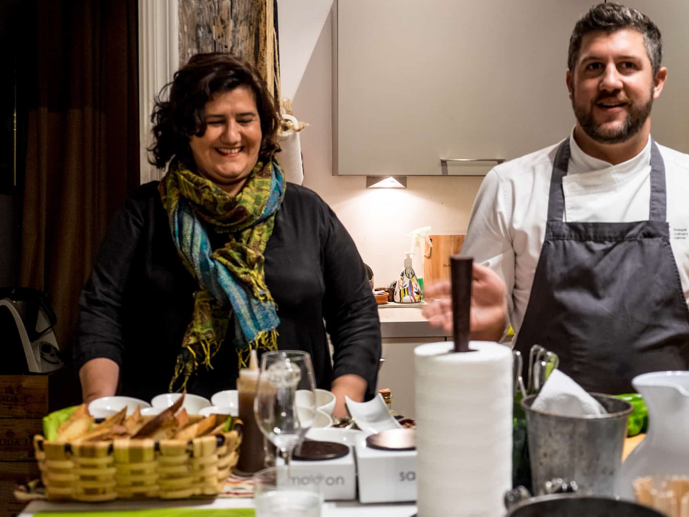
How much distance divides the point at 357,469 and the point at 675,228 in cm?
103

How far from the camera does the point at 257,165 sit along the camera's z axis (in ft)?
5.73

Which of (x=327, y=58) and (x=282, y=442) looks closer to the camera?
(x=282, y=442)

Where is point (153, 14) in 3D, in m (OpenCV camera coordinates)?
(-0.49, -0.63, 1.95)

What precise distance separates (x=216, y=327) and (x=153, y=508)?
640mm

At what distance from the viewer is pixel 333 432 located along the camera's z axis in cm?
109

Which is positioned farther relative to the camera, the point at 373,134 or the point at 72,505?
the point at 373,134

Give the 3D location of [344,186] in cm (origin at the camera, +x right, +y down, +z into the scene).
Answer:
(0, -31, 326)

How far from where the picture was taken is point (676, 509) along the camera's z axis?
74 cm

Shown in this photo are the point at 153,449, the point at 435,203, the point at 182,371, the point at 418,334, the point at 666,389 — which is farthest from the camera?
the point at 435,203

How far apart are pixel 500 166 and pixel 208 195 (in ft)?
2.27

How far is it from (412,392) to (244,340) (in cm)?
134

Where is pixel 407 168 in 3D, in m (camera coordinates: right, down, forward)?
(0.25, -0.35, 2.95)

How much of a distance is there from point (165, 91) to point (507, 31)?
1.54 meters

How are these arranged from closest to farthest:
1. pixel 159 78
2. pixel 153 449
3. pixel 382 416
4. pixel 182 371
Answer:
pixel 153 449, pixel 382 416, pixel 182 371, pixel 159 78

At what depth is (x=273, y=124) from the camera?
1770 millimetres

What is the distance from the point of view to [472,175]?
3.02m

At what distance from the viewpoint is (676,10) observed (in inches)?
117

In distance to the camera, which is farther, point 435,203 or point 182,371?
point 435,203

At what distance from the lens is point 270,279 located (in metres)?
1.64

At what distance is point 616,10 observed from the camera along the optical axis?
5.27 ft

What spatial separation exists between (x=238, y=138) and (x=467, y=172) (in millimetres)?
1506

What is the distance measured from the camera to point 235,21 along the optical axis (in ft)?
7.02
